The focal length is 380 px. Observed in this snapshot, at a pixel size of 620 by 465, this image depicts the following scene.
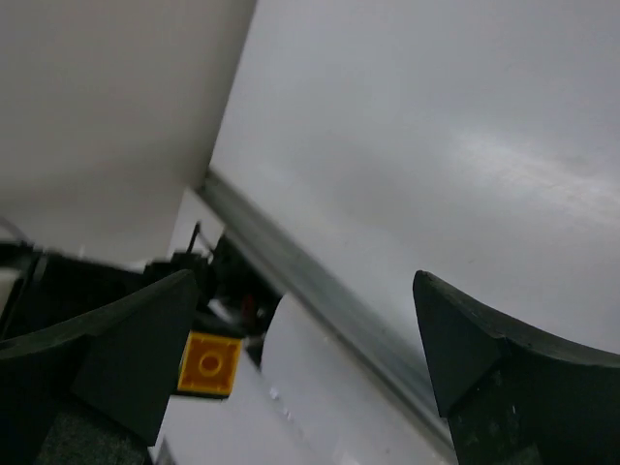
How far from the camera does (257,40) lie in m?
0.633

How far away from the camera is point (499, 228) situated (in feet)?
1.098

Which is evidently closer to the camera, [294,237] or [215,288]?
[294,237]

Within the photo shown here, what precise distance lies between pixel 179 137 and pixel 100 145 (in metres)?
0.146

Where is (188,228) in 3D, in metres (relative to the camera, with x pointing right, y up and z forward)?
(-0.269, 0.003, 0.784)

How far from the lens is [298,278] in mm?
530

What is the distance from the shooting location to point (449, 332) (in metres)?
0.108

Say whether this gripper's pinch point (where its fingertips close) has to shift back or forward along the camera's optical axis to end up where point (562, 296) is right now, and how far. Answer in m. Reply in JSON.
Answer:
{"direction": "forward", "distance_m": 0.147}

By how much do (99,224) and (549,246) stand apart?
0.764 metres

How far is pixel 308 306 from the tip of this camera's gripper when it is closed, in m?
0.378

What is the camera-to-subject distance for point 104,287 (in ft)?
0.805

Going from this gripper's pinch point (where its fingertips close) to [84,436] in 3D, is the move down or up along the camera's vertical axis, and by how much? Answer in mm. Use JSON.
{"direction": "down", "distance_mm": 25}

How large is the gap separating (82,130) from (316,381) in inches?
22.94

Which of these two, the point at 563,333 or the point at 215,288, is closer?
the point at 563,333

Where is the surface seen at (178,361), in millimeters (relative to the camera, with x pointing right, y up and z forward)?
(-48, -46, 131)

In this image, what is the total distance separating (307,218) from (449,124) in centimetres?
22.3

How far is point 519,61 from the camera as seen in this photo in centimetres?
32.9

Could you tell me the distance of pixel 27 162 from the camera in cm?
63.5

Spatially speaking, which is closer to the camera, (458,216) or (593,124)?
(593,124)

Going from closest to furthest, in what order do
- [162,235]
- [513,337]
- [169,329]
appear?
[513,337], [169,329], [162,235]

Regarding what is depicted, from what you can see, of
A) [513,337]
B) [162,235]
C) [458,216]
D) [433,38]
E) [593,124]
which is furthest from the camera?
[162,235]

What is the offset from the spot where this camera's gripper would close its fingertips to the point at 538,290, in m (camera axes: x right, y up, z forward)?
(0.186, -0.030, 0.160)

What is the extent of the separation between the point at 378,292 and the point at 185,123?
55.6 cm

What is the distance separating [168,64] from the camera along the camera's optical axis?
70.2cm

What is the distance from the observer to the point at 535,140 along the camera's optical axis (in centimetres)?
31.6

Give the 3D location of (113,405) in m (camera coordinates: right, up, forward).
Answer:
(-0.049, -0.042, 0.090)

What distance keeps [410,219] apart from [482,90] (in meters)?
0.141
